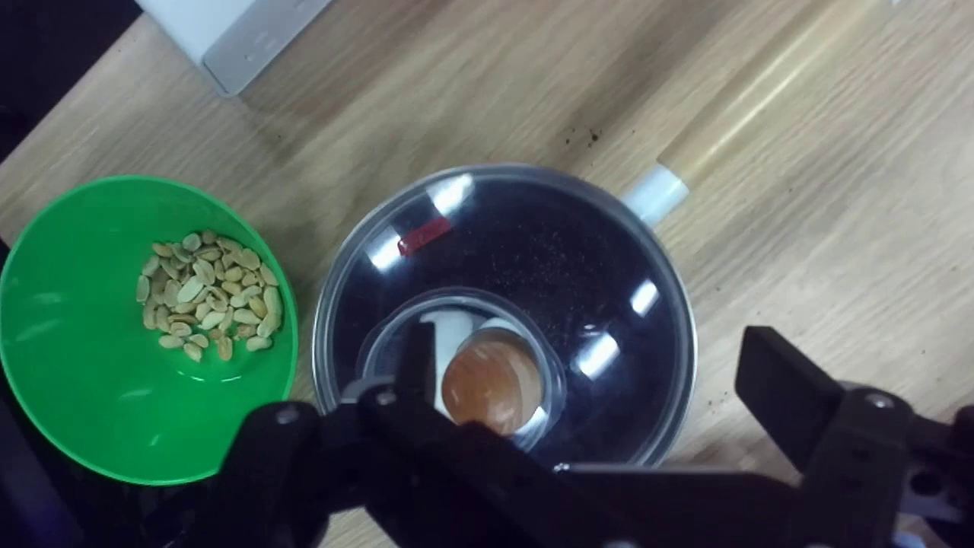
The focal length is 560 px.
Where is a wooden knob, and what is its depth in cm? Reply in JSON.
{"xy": [488, 385], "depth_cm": 18.0}
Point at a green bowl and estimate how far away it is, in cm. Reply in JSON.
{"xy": [88, 350], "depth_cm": 30.8}
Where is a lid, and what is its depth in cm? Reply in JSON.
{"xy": [533, 281], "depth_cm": 23.8}
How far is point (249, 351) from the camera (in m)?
0.326
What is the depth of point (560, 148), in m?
0.311
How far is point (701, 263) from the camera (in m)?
0.314
